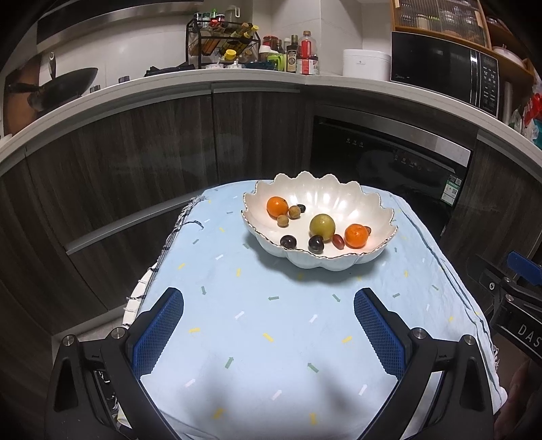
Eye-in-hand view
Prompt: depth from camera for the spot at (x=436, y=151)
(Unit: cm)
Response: 40.3 cm

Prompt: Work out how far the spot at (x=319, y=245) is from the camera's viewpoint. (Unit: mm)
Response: 340 mm

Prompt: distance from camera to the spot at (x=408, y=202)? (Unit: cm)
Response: 54.8 cm

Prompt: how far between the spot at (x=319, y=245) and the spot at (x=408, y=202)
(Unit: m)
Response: 0.430 m

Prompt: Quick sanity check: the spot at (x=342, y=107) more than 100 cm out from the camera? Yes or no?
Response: No

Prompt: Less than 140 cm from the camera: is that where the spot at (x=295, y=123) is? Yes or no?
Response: Yes

